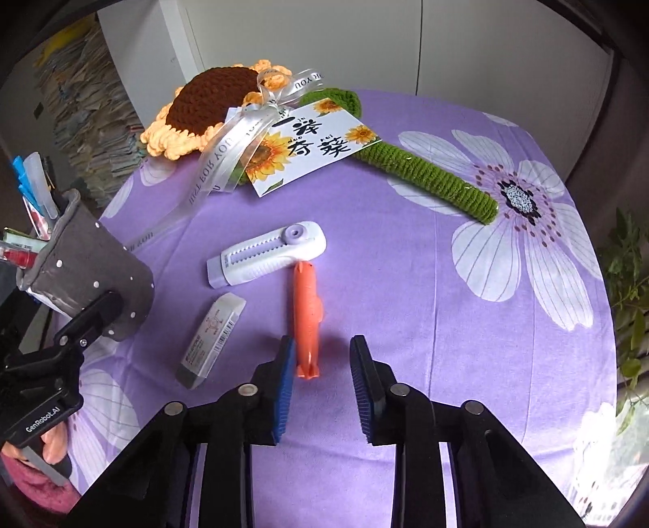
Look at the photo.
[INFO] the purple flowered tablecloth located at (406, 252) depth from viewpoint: 6.3 in
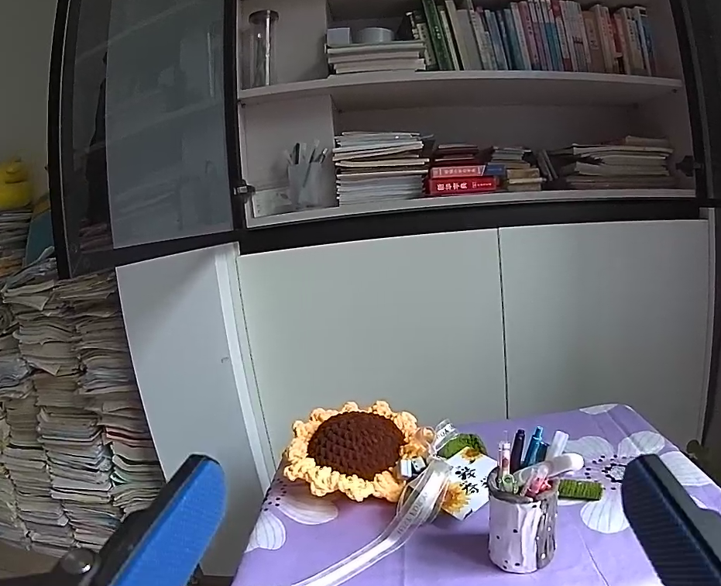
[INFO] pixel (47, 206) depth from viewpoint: 48.1 in
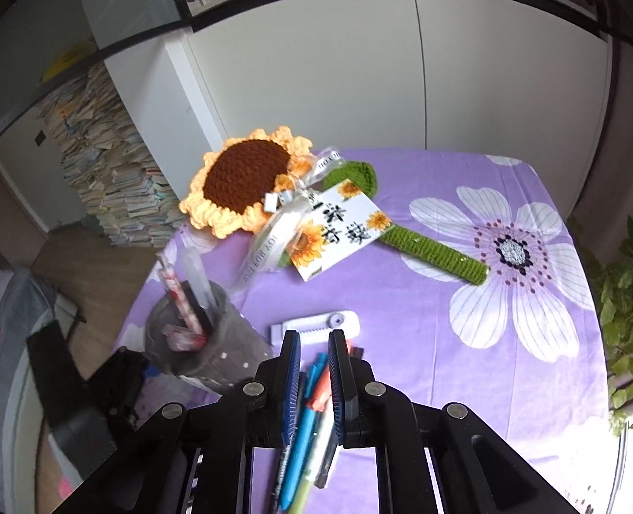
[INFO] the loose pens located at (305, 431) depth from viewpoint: 7.0 in
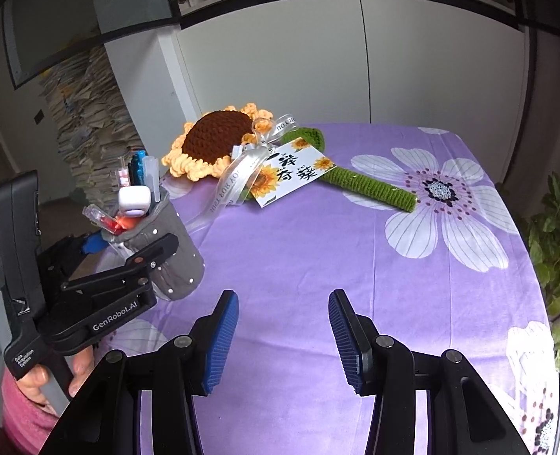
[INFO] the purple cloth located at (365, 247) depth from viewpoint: 9.3 in
